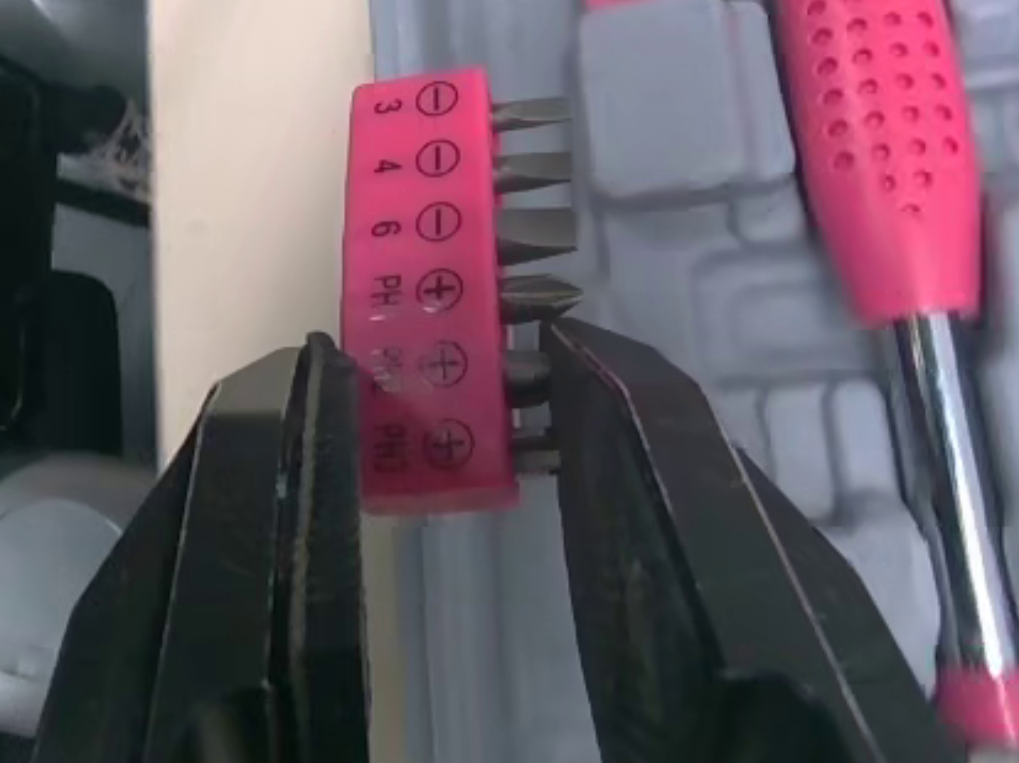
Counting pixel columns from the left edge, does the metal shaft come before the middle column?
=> No.
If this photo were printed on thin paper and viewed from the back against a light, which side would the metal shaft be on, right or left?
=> Left.
